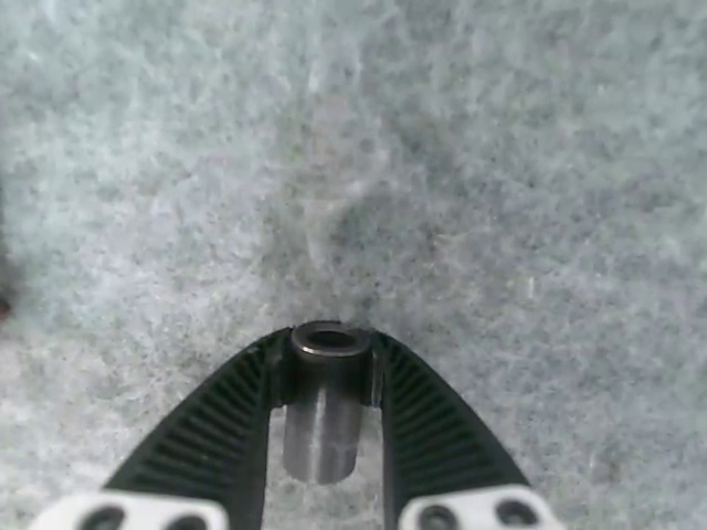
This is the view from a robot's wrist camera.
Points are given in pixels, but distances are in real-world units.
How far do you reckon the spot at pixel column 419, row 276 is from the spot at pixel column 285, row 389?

4.1 centimetres

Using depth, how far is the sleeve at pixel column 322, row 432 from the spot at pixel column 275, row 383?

1.6 centimetres

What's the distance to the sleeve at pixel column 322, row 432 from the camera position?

11.3 centimetres

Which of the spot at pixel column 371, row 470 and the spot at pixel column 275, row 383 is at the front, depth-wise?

the spot at pixel column 275, row 383

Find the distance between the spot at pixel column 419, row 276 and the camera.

12.0 centimetres

